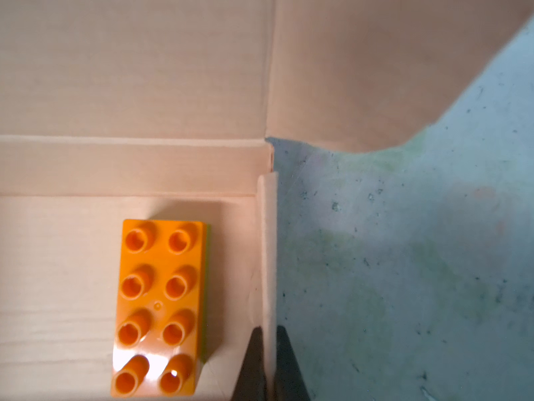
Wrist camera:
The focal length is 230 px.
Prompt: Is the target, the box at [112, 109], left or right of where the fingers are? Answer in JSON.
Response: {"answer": "left"}

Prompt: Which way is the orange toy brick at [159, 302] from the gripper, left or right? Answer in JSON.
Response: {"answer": "left"}

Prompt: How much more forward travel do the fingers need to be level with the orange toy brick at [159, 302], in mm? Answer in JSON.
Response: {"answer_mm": 5}

